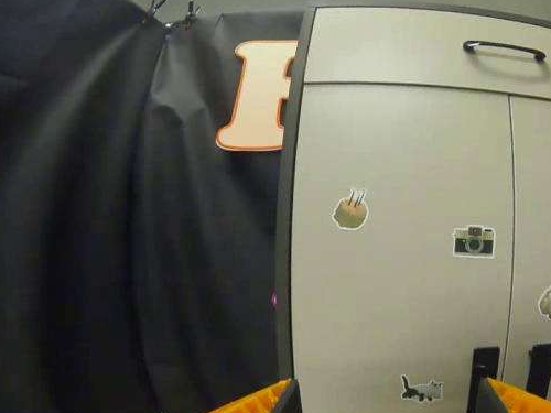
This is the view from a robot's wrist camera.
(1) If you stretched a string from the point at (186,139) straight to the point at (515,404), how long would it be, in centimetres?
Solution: Just about 77.9 centimetres.
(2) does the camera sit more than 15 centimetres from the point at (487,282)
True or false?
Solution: True.
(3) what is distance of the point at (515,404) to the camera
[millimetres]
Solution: Looks like 91 millimetres.
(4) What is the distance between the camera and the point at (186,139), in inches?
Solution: That's 30.2 inches.
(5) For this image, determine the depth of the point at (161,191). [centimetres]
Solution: Estimated at 73.9 centimetres.
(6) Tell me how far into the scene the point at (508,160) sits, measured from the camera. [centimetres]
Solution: Maybe 32.3 centimetres.
